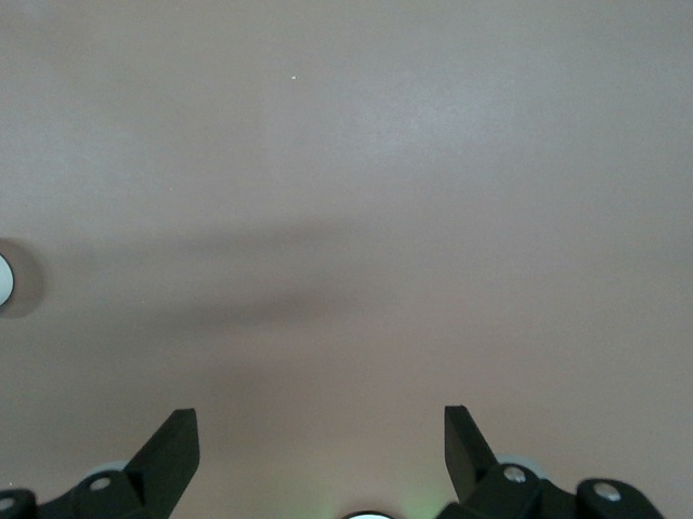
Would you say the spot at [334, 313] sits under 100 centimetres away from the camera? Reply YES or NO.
YES.
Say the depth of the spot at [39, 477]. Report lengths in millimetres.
Somewhere near 687 millimetres.
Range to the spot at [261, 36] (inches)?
Depth: 21.1 inches.
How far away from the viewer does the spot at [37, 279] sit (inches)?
Around 24.2 inches.
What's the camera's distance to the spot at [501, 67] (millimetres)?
539 millimetres, roughly.
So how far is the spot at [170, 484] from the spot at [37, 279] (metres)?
Best guess: 0.636 metres.
